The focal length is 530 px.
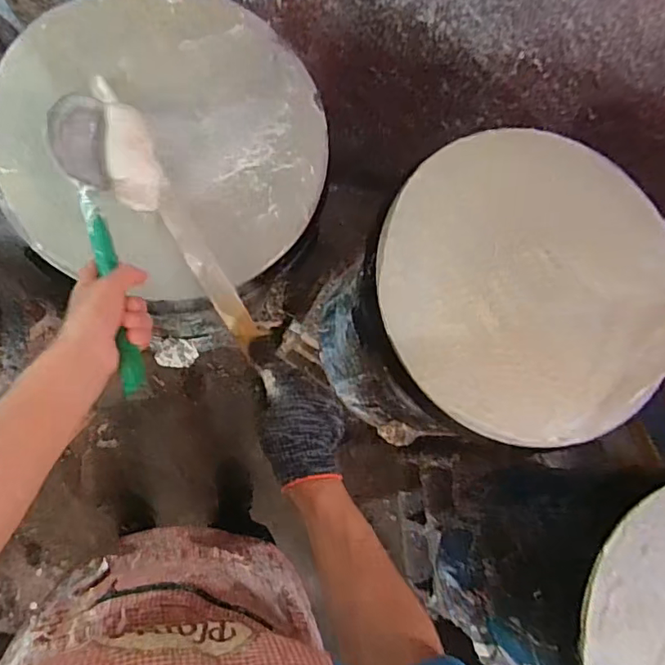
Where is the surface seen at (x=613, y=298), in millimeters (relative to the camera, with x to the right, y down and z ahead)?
(323, -36, 685)

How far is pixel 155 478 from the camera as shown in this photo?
4.307 feet

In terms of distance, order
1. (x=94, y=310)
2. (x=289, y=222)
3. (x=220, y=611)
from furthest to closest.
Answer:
(x=289, y=222), (x=220, y=611), (x=94, y=310)

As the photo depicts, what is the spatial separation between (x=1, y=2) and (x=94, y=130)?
2.653 ft

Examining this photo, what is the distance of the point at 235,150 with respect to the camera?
0.619 metres

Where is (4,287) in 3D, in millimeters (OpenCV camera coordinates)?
(-558, -76, 838)

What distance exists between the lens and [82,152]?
21.13 inches

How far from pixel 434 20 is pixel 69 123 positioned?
69.9cm

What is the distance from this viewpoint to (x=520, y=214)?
0.695 metres

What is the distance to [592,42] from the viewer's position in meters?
0.998

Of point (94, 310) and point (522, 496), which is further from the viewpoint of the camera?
point (522, 496)

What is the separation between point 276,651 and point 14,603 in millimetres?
1201

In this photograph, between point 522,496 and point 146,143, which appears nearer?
point 146,143

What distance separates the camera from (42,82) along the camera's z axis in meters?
0.561

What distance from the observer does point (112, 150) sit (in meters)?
0.550

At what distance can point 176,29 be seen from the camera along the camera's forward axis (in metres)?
0.639

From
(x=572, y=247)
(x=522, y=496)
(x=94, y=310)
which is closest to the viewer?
(x=94, y=310)

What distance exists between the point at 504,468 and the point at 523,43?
0.778 metres

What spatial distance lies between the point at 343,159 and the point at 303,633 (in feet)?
3.770

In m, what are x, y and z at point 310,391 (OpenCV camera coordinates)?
(-0.025, 0.059, 0.517)

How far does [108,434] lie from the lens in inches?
50.97

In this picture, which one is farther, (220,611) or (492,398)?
(492,398)

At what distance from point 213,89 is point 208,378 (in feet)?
2.800
